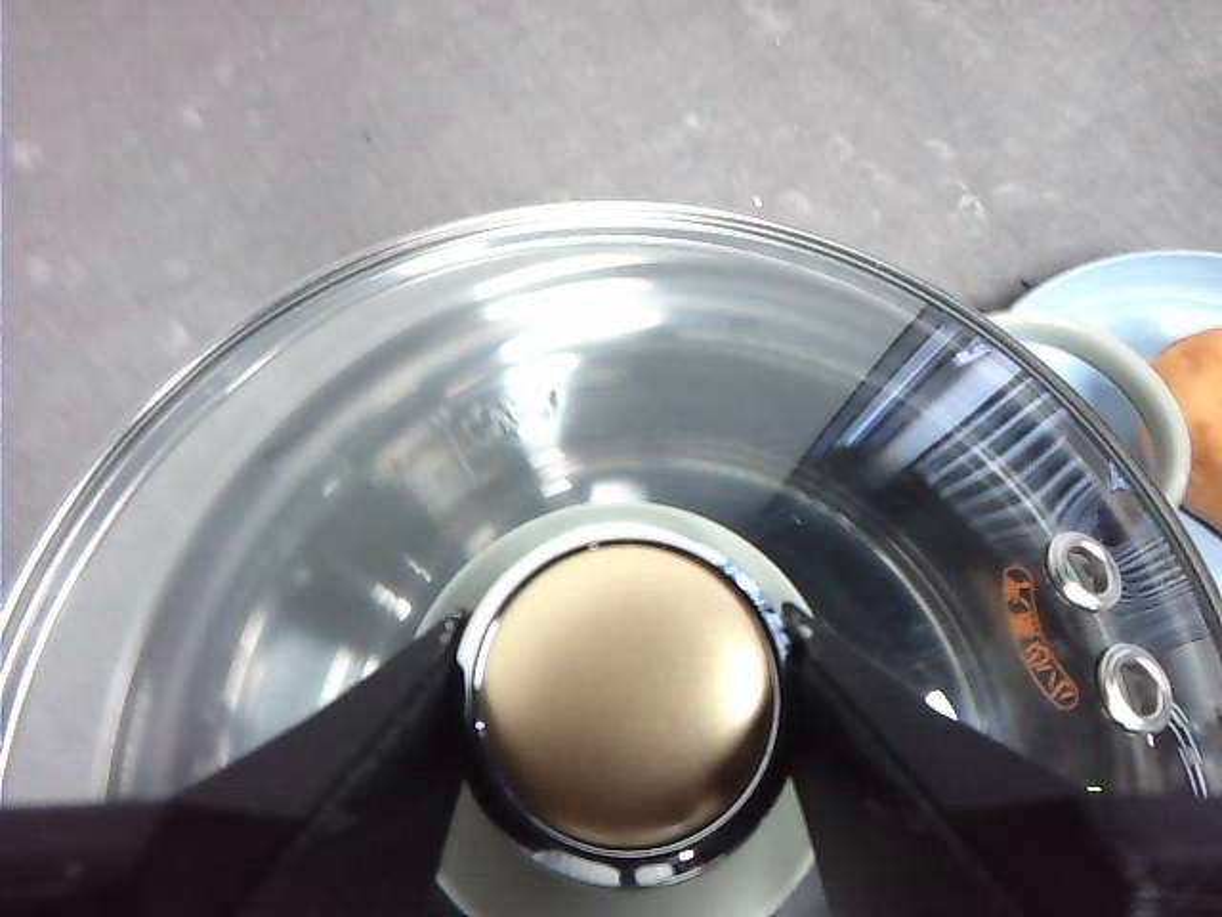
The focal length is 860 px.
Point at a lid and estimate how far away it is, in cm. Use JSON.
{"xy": [503, 371], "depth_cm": 19.3}
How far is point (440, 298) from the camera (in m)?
0.19
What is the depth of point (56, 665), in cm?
15.5
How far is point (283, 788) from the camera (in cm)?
8.1
